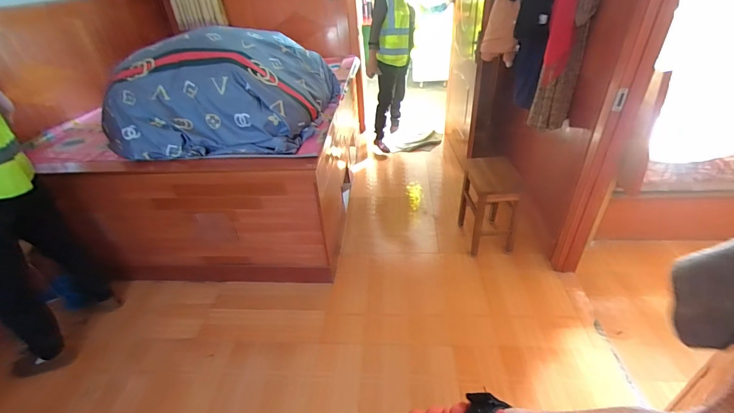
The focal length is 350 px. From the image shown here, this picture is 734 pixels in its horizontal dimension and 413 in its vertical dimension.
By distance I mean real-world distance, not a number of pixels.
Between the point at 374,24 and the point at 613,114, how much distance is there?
167.4 centimetres

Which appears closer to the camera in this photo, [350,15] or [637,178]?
[637,178]

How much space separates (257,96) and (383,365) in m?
1.211

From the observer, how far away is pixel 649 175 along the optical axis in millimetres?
1731

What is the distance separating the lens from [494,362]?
144.1 centimetres

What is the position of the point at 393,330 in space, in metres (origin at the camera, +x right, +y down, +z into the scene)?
(0.118, 0.551, 1.559)

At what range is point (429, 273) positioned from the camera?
1.846m

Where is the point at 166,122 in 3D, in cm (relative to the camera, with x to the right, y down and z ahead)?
(-81.9, -34.4, 143.6)

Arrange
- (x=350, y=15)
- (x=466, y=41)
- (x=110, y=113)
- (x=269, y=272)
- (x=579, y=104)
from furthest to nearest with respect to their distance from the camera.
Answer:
(x=350, y=15) > (x=466, y=41) > (x=269, y=272) > (x=579, y=104) > (x=110, y=113)

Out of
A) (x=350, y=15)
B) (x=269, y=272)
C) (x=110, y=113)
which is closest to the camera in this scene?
(x=110, y=113)

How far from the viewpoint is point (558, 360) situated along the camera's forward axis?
145.6cm

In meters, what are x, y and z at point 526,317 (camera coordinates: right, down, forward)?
(0.731, 0.508, 1.608)

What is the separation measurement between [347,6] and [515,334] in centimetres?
242.8

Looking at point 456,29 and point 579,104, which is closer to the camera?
point 579,104

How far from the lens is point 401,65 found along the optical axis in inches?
103.91

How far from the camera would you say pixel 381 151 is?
110.98 inches

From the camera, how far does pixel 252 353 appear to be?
1523 mm

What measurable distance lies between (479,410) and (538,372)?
1.438 meters

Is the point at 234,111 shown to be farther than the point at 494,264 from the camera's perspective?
No

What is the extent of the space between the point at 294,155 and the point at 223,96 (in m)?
0.366

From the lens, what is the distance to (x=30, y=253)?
4.165ft

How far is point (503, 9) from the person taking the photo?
6.048 feet

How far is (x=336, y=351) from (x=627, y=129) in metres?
1.501
